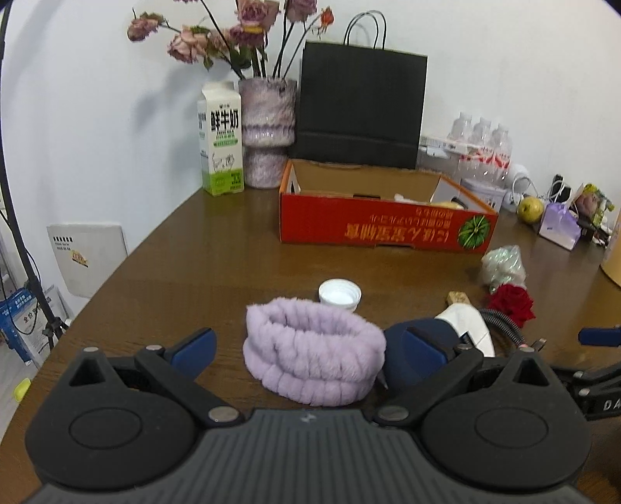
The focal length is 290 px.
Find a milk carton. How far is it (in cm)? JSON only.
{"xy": [221, 102], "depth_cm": 47.5}
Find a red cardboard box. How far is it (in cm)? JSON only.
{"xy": [328, 203], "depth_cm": 36.1}
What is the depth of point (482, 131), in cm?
59.7
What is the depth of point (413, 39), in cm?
51.6
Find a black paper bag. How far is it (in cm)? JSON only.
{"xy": [361, 97], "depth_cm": 50.8}
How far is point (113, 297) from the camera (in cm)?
26.9
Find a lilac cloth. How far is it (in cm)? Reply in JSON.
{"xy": [315, 354], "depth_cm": 16.3}
